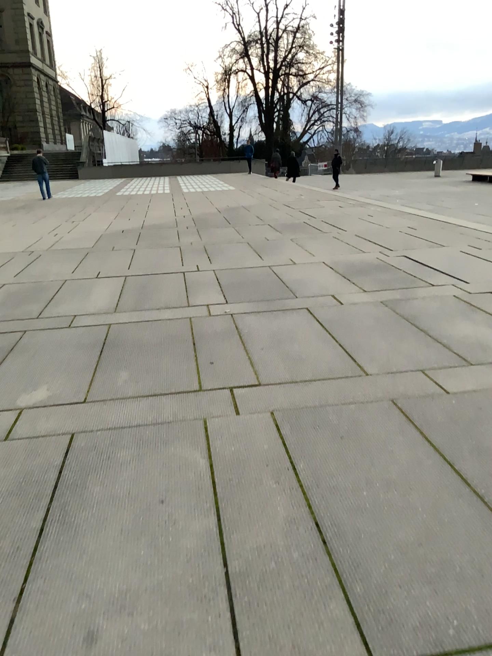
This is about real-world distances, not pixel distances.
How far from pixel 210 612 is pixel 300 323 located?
3.23 meters

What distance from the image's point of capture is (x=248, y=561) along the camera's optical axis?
2.06 metres

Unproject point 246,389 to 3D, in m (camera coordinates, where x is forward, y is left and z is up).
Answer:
(3.57, -0.01, -0.45)

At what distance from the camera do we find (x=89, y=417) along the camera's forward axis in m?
3.28

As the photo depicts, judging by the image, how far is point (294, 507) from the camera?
2363mm

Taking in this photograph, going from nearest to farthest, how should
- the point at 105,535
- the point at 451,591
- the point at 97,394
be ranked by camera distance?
the point at 451,591, the point at 105,535, the point at 97,394

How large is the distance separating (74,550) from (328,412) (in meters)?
1.62

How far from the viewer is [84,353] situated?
4312 mm

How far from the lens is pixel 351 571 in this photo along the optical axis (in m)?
1.99

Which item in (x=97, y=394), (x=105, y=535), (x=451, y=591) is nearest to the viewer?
(x=451, y=591)

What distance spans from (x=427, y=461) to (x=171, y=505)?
4.11 ft

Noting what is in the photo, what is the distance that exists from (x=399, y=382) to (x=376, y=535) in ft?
5.16

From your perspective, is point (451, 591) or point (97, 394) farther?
point (97, 394)

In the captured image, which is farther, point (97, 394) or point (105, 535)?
point (97, 394)

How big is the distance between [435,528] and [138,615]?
1.20 m

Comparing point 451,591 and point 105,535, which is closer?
point 451,591

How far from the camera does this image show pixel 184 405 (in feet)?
11.1

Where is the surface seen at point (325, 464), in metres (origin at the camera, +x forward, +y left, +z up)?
(2.68, -0.40, -0.70)

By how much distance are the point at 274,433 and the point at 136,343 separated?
187cm

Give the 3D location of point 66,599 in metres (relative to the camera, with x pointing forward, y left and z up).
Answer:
(1.93, 0.63, -0.99)

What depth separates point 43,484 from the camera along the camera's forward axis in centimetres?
261

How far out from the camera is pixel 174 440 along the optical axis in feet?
9.71

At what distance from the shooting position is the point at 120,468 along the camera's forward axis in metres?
2.71
